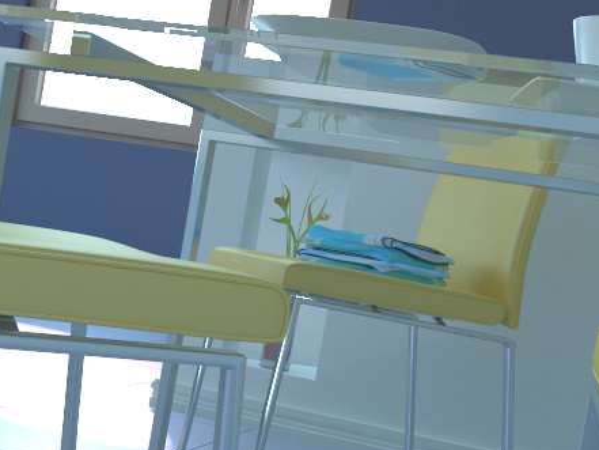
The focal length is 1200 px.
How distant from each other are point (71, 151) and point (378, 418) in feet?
9.69

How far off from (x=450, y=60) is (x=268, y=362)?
1620 mm

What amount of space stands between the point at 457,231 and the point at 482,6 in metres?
2.73

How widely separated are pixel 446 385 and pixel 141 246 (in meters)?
2.73

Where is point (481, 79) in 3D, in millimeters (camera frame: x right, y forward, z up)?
(161, 1106, 129)

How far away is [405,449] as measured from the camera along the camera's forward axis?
90.6 inches

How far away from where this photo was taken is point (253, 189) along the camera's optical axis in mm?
2651

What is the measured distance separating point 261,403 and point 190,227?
86cm

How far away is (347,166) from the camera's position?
2.93 meters

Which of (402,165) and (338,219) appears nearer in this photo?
(402,165)

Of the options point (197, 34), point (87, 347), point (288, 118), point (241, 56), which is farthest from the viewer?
point (288, 118)

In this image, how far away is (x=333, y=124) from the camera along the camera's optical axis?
1.69 m

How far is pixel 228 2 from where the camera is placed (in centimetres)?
505

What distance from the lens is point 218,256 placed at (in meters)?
2.11

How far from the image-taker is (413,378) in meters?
2.28

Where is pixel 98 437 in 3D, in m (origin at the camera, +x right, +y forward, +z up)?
(-0.37, 2.16, -0.39)

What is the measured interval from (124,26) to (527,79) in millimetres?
370

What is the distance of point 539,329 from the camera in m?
2.45

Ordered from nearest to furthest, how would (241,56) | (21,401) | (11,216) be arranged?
(241,56) < (21,401) < (11,216)

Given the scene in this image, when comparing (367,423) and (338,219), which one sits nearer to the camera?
(367,423)

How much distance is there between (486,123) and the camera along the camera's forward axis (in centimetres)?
108

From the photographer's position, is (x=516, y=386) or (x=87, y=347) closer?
(x=87, y=347)

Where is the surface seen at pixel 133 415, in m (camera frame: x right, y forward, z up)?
(-0.34, 2.47, -0.39)
